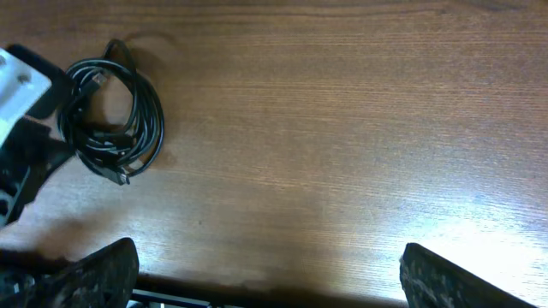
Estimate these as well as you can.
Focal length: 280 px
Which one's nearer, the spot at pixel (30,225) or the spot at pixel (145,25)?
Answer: the spot at pixel (145,25)
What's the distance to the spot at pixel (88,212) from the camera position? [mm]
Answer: roughly 378 mm
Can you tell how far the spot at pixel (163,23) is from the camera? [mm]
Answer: roughly 325 mm
